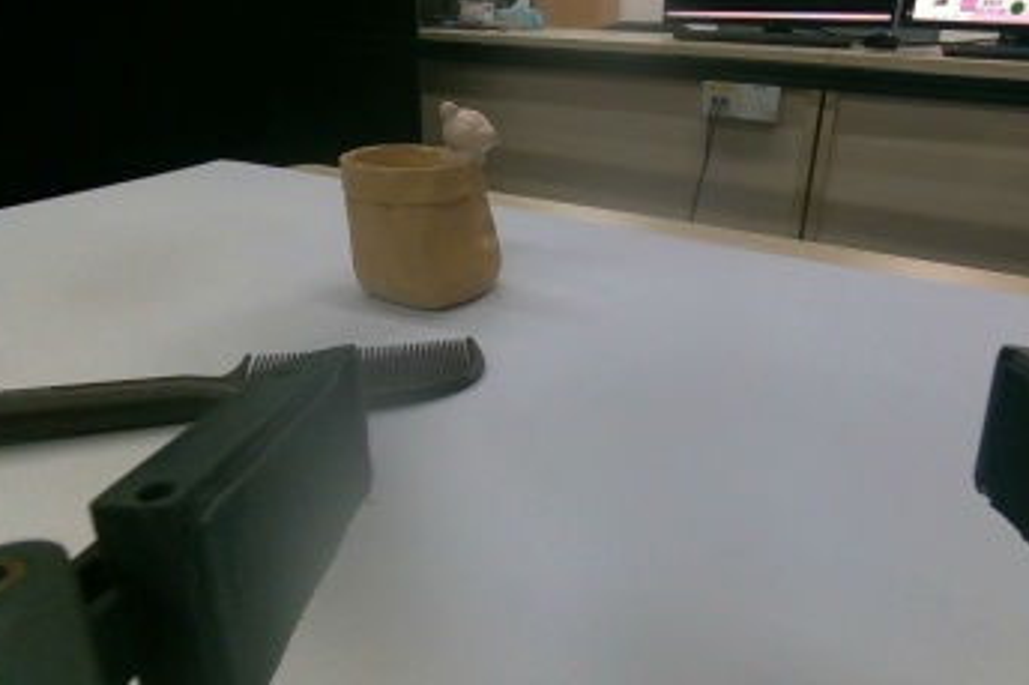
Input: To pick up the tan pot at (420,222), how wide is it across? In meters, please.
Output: Around 0.075 m across.
